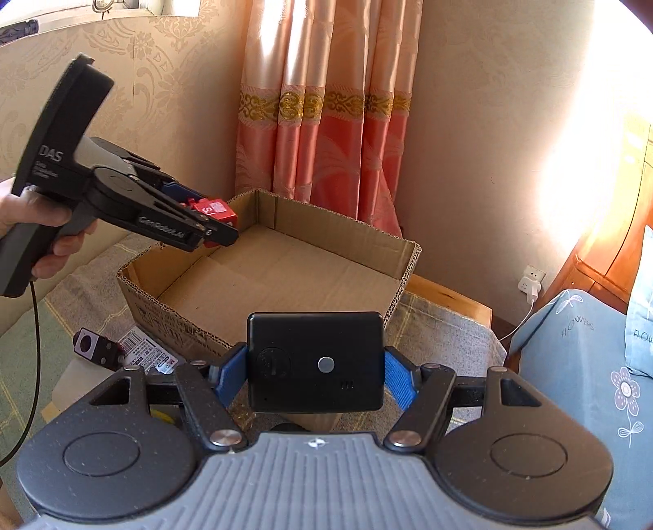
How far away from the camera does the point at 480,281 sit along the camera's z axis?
1.050 metres

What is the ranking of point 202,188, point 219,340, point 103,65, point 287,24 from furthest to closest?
1. point 202,188
2. point 287,24
3. point 103,65
4. point 219,340

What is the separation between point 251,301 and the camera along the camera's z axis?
343mm

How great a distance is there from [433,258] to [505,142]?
51.4 cm

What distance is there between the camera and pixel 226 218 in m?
0.249

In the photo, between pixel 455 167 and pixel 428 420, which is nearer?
pixel 428 420

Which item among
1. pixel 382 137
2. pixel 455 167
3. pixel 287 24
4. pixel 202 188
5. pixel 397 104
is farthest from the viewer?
pixel 455 167

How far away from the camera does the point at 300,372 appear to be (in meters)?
0.129

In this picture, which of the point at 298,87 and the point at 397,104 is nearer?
the point at 298,87

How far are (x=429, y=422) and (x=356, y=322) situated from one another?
7.6 centimetres

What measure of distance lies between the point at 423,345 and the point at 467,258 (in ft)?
2.717

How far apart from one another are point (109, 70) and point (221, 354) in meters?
0.411

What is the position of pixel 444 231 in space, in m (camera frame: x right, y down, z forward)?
(0.460, -0.173, 1.017)

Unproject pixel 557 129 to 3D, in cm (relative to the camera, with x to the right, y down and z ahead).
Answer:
(74.7, -46.8, 62.9)

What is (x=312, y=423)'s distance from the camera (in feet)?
0.753

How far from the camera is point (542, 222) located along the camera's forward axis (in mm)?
815

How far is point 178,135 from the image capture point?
1.488ft

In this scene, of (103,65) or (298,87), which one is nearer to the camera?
(103,65)

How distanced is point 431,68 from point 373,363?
0.977 metres

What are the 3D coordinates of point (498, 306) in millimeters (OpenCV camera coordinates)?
(729, 108, 1059)

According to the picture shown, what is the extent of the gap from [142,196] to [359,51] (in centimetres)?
57.1

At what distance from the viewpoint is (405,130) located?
2.896ft

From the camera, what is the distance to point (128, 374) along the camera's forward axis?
76 millimetres
